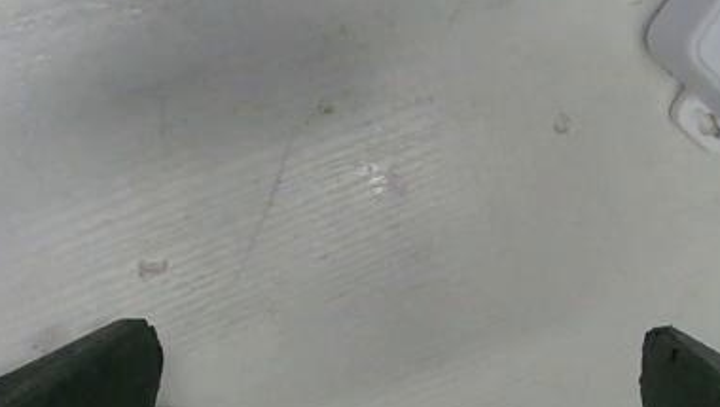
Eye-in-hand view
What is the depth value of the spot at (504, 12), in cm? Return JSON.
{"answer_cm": 25.0}
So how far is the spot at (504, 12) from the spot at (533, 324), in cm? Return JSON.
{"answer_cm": 10.8}
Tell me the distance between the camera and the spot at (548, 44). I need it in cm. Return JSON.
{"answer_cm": 25.6}
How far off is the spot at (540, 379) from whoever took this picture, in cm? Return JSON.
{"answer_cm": 29.3}
